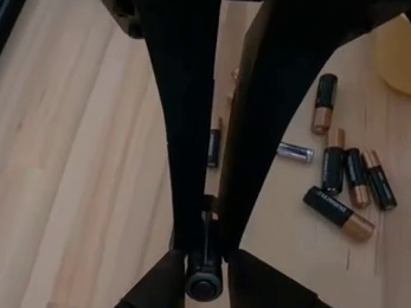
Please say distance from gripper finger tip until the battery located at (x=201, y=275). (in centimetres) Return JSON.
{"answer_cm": 0.8}

